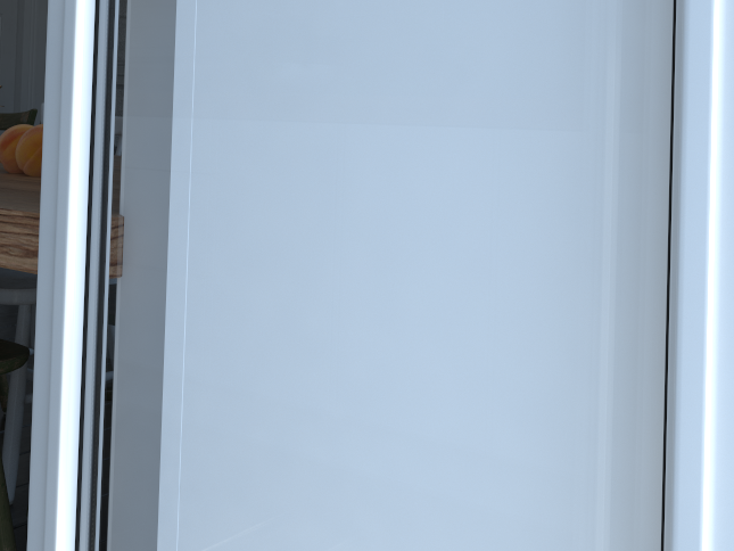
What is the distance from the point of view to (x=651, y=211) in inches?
659

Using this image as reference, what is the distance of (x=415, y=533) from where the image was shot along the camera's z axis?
53.3 ft

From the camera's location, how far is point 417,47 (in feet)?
54.1

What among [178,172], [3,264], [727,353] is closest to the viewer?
[727,353]

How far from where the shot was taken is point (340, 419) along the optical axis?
53.7 feet

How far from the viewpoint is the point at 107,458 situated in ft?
48.3

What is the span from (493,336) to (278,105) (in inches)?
202

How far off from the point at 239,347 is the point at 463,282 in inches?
150

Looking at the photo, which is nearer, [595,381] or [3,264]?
[3,264]

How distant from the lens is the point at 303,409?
53.3ft

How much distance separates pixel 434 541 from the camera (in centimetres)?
1625

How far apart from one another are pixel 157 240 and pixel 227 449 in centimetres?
329

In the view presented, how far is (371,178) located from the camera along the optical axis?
16673 millimetres

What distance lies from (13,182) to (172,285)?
47.2 feet

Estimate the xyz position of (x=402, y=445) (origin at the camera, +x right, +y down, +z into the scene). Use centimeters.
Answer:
(53, 261, 1649)

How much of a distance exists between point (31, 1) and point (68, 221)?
6.58 m

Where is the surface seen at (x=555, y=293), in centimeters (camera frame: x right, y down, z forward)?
(307, 25, 1689)

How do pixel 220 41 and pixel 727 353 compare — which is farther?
pixel 220 41

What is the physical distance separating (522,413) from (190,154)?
263 inches

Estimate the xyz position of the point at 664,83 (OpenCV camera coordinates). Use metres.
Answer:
(4.88, -3.14, 16.49)

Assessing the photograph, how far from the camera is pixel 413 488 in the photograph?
16390mm

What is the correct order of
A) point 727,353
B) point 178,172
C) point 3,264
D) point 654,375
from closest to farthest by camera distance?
1. point 727,353
2. point 3,264
3. point 178,172
4. point 654,375

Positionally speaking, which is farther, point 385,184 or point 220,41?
point 385,184
